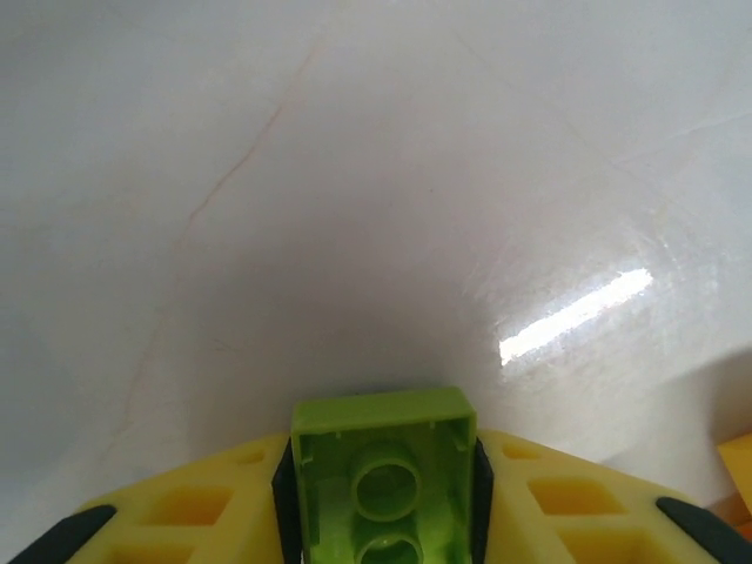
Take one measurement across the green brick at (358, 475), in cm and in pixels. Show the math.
True span ≈ 3.0 cm
Edge pixels: (296, 475), (471, 475)
Apparent span = 471 − 296 = 175 px
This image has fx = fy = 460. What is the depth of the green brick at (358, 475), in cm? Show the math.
Depth = focal length × true span / apparent span = 460 × 3.0 / 175 = 7.9 cm
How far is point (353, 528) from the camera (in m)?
0.082
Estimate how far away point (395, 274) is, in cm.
8.4
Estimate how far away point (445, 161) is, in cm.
8.0
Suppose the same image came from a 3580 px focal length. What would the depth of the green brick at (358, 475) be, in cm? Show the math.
Depth = focal length × true span / apparent span = 3580 × 3.0 / 175 = 61.4 cm
